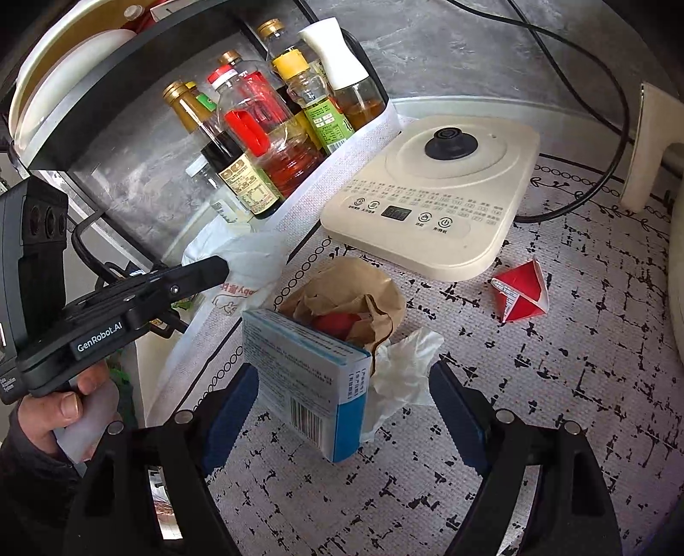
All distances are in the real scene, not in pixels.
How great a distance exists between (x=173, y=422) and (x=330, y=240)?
0.228 meters

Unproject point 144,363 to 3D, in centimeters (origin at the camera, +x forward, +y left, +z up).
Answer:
(34.5, 33.9, -12.1)

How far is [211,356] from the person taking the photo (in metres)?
0.260

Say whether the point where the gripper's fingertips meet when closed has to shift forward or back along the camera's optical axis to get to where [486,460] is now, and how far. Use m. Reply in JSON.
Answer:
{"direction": "back", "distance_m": 0.073}

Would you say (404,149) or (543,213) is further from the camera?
(404,149)

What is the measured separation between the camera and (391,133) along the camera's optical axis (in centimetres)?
30.9

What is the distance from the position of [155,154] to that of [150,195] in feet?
0.228

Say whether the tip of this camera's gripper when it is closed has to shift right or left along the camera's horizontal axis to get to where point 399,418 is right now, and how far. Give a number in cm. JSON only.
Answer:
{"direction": "right", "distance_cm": 3.4}

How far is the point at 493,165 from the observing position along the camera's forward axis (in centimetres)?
18.1

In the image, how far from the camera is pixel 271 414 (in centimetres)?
18.8

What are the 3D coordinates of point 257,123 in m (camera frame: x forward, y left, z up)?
(0.241, 0.095, 0.191)

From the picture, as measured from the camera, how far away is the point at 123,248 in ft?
1.053

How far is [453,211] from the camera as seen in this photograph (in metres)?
0.175

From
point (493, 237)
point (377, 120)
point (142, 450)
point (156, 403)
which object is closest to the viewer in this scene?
point (142, 450)

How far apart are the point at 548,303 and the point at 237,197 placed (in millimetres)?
403

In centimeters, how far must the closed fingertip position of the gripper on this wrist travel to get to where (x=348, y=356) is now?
1.1

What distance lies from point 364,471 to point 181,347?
22.8cm

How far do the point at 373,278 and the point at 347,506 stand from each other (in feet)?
0.479

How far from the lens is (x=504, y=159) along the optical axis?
0.581 ft

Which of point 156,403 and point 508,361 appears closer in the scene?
point 508,361

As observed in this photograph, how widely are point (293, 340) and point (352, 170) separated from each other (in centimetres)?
25.0

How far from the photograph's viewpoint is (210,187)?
0.348 metres

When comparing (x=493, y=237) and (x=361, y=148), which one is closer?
(x=493, y=237)

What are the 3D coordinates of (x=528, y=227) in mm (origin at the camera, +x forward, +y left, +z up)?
(168, -150, 53)

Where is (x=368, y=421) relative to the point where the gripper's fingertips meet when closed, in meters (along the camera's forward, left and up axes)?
(0.005, -0.014, -0.035)

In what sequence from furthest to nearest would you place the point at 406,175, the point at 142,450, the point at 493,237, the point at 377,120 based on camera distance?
1. the point at 377,120
2. the point at 406,175
3. the point at 493,237
4. the point at 142,450

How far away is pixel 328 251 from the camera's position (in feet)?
0.846
